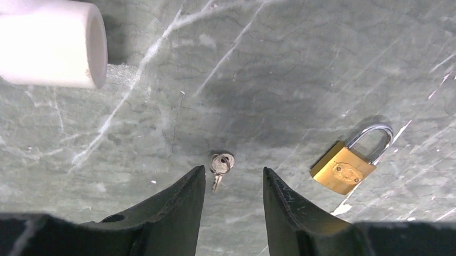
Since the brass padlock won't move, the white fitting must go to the right in the image to meet it.
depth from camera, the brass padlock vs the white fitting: farther
